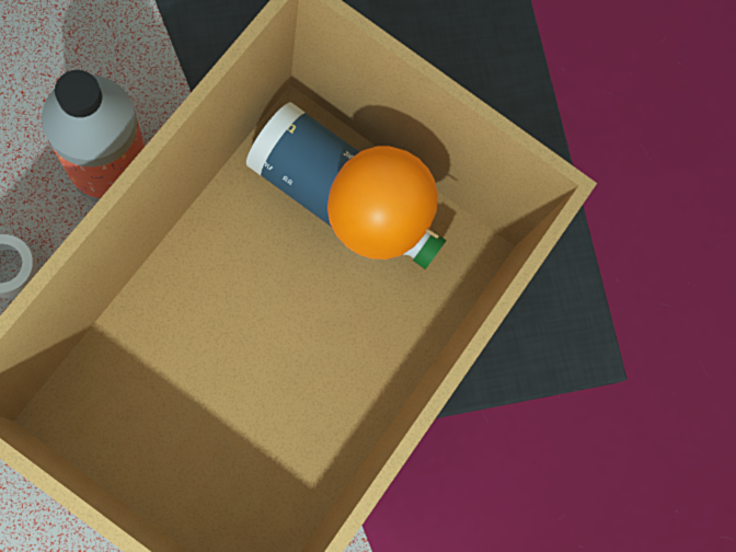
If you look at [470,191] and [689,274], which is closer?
[470,191]

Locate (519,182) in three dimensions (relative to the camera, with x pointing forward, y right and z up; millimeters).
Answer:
(722, 114, 70)

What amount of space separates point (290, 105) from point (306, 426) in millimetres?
260

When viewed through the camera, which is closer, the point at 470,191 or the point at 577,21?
the point at 470,191

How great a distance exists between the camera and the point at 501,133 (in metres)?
0.676

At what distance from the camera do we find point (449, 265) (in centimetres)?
82.0

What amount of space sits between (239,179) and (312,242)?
0.083 meters

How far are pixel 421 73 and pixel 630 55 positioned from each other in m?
1.183

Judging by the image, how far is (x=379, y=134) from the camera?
31.89 inches

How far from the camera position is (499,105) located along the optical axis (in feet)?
2.832

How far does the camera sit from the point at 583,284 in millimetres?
834

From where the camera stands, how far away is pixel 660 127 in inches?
67.65

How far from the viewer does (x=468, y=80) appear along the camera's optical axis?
2.838 feet

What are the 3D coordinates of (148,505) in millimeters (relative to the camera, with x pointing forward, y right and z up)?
(747, -171, -178)

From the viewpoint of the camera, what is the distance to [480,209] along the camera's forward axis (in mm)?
811

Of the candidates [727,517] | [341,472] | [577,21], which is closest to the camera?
[341,472]

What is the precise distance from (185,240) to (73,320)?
0.123 metres
